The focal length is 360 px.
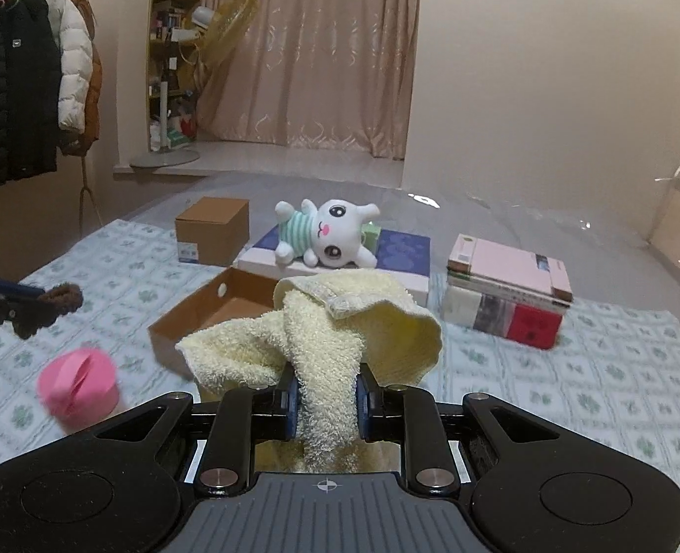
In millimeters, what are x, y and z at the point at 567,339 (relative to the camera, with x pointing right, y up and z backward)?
(438, -119, -606)

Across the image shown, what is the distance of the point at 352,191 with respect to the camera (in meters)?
1.297

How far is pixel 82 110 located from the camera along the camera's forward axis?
0.970 meters

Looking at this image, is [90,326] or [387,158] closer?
[90,326]

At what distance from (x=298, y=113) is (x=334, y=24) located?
0.601 meters

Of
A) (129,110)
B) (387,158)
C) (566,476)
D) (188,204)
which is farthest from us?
(387,158)

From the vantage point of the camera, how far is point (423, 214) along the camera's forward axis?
114.4cm

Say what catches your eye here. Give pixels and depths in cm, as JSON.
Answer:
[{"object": "scrunchie", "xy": [65, 297], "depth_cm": 20.8}, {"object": "pale yellow towel", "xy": [327, 331], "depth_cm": 13.0}]

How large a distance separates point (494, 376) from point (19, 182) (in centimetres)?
175.1

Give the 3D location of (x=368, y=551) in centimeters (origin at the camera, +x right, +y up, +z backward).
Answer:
(0.4, -3.8, -4.0)

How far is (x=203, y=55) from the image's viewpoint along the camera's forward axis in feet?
5.145

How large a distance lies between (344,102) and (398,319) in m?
2.145

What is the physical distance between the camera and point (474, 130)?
1.275 metres

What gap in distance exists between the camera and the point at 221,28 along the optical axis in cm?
144.2

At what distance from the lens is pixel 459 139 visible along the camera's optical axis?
130.6cm

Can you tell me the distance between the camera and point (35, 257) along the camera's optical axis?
1265mm

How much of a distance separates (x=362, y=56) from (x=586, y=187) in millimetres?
1403

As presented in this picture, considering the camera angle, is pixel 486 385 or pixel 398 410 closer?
pixel 398 410
